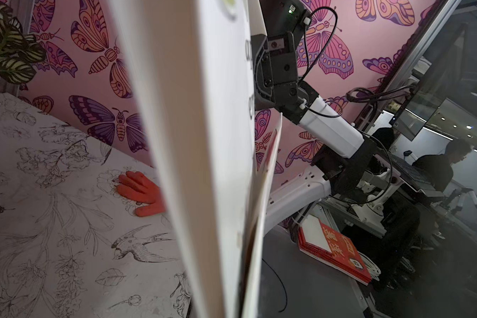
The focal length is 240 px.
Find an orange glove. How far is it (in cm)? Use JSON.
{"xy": [136, 188], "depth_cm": 63.0}
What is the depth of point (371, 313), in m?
0.668
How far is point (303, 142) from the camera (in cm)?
76.3
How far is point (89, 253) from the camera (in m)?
0.448
